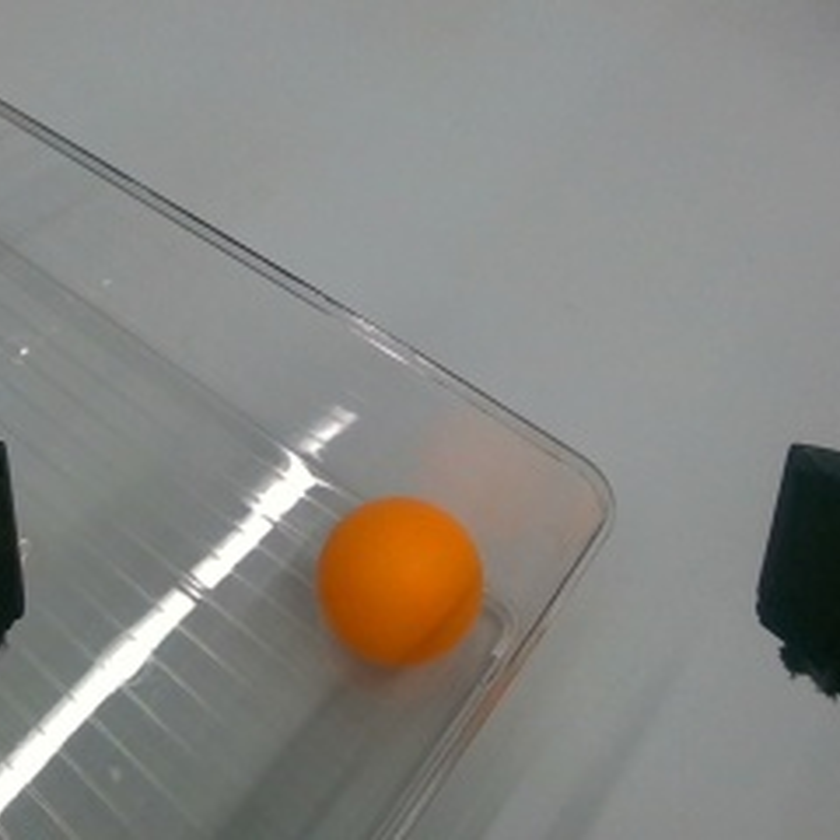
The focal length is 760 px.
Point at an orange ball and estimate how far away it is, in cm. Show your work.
Location: (400, 586)
Endpoints: (400, 498), (400, 663)
Apparent size = 663 - 498 = 165 px
Actual size: about 3.9 cm
Distance from the camera = focal length * actual size / apparent size = 760 * 3.9 / 165 = 18.0 cm
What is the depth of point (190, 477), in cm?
23.4
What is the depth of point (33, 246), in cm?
29.1
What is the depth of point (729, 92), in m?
0.329
